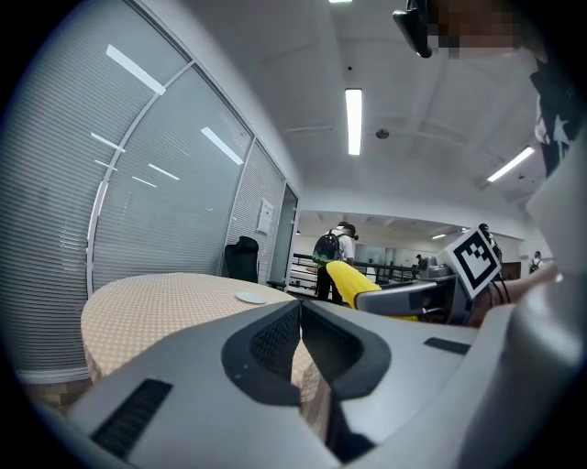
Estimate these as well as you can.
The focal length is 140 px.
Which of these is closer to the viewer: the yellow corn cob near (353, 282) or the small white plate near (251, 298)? The yellow corn cob.
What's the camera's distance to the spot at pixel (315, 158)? About 3.22 m.
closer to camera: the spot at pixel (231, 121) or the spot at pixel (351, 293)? The spot at pixel (351, 293).
